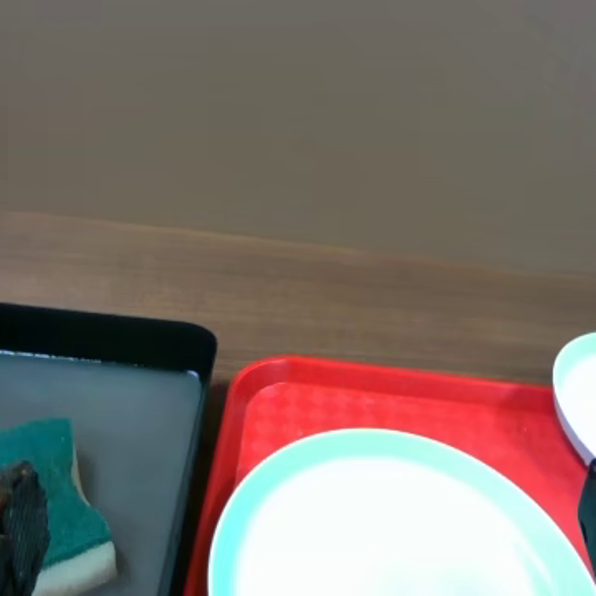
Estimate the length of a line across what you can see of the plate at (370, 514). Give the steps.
Actual size ≈ 17.2 cm
Opposite edges: (224, 512), (543, 512)
Size in pixels = 543 - 224 = 319 px
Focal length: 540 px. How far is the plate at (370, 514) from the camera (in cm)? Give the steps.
Distance = focal length × actual size / size in pixels = 540 × 17.2 / 319 = 29.1 cm
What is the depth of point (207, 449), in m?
0.319
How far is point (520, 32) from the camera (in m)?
0.522
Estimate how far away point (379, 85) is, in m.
0.538
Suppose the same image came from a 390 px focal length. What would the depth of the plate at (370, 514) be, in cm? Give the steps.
Distance = focal length × actual size / size in pixels = 390 × 17.2 / 319 = 21.0 cm
